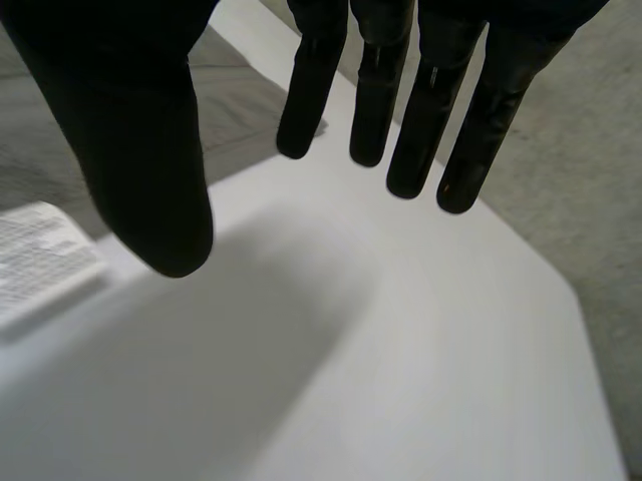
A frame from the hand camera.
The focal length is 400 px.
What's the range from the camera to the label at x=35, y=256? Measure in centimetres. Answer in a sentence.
The photo places the label at x=35, y=256 at a depth of 15.8 cm.
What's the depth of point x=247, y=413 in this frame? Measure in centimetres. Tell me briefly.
Measured from the camera, point x=247, y=413 is 16.6 cm away.
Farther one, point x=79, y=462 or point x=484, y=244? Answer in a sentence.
Comparing how far point x=79, y=462 and point x=484, y=244 are from the camera, the farther is point x=484, y=244.
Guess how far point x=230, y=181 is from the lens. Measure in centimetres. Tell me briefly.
The distance between the lens and point x=230, y=181 is 26.1 cm.
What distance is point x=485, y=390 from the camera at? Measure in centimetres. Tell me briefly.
Measured from the camera, point x=485, y=390 is 27.6 cm away.
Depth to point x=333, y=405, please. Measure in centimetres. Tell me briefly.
The photo places point x=333, y=405 at a depth of 19.3 cm.
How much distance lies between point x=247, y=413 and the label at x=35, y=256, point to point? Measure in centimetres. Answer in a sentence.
Point x=247, y=413 and the label at x=35, y=256 sit about 10.8 cm from each other.
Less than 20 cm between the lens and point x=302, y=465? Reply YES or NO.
YES
